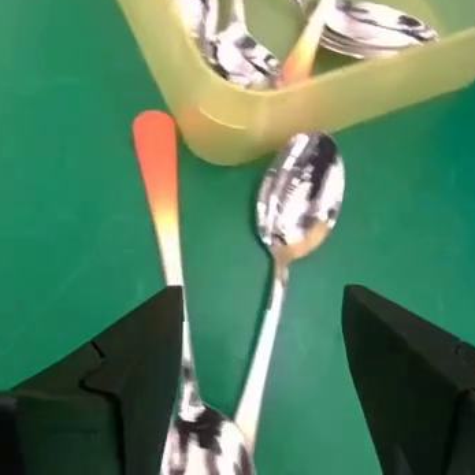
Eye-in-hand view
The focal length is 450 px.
Input: In this image, how far are the gripper's fingertips from the shiny silver spoon at (303, 181)?
A. 23.9 cm
B. 8.3 cm
C. 14.1 cm
D. 4.9 cm
Output: B
